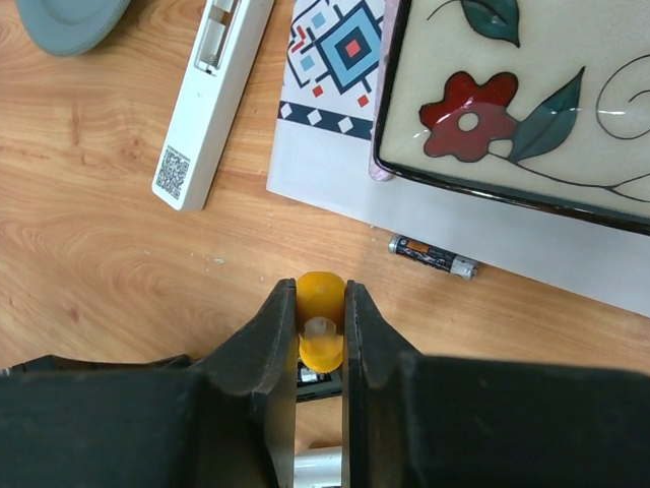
Relative to point (x=560, y=47), how far back does point (x=66, y=43) sit? Report lengths in centimeters. Just the number. -> 18.0
Relative to point (x=573, y=96), how far back does point (x=165, y=264) sit? Report lengths in centimeters. Just the number. -> 15.7
Relative to point (x=547, y=242), how far back does point (x=384, y=200) sit? Report lengths in centimeters. Just the number. -> 4.0
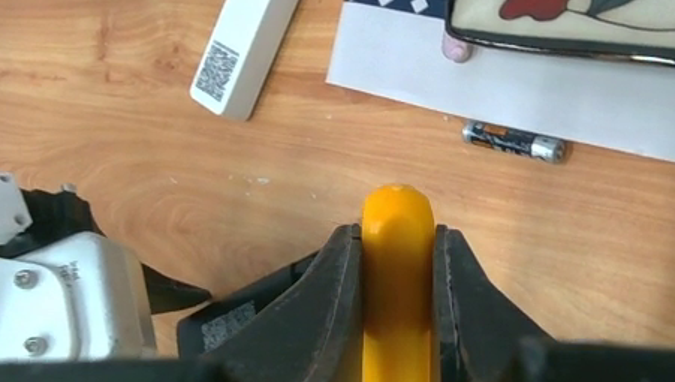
Relative to point (x=337, y=303), how far back does point (x=154, y=237) sit? Report lengths in centimeters. Just the number. -> 31.1
Relative to point (x=304, y=369), how far back does point (x=485, y=66) sit? Report lengths in centimeters. Just the number. -> 19.1
Relative to point (x=353, y=231), how far back does point (x=536, y=280) sit? Report lengths in centimeters. Just the number. -> 10.7
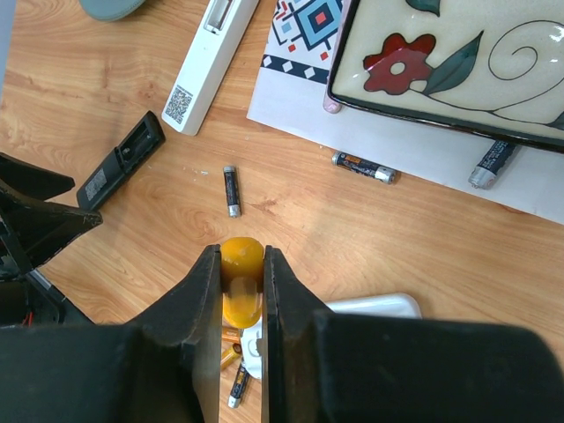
Relative to point (x=542, y=59), how far back does point (x=216, y=126) sit? Report lengths in centimeters. Just the number. -> 13.2
Relative to point (x=556, y=347), how far back does point (x=349, y=206) sit? Report lengths in centimeters. Just the number. -> 6.0
Relative to point (x=456, y=132), how far back does point (x=16, y=177) sit? Report lengths in centimeters. Just the number. -> 12.3
